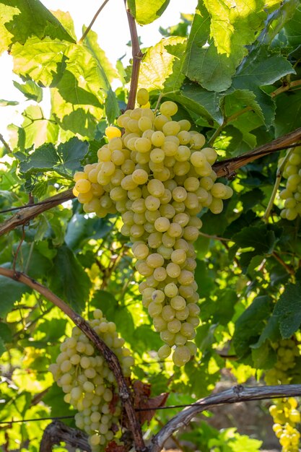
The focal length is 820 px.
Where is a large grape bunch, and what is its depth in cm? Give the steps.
Position in the image: (158, 210)
Opposite edges: (138, 91), (182, 364)
Apparent size = √((182 − 138)² + (364 − 91)²) = 277 px
Actual size ≈ 29.7 cm
Depth = focal length × actual size ÷ apparent size = 820 × 29.7 ÷ 277 = 87.9 cm
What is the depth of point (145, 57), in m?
0.973
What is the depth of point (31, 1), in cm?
98.2
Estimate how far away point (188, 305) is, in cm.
87.0
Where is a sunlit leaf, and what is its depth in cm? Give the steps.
Position in the image: (163, 66)
Opposite edges: (151, 89), (177, 37)
Apparent size = √((177 − 151)² + (89 − 37)²) = 58 px
Actual size ≈ 7.0 cm
Depth = focal length × actual size ÷ apparent size = 820 × 7.0 ÷ 58 = 99.0 cm
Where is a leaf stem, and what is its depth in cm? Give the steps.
Position in the image: (276, 185)
Opposite edges: (264, 222), (289, 148)
Apparent size = √((289 − 264)² + (222 − 148)²) = 78 px
Actual size ≈ 11.1 cm
Depth = focal length × actual size ÷ apparent size = 820 × 11.1 ÷ 78 = 116.7 cm
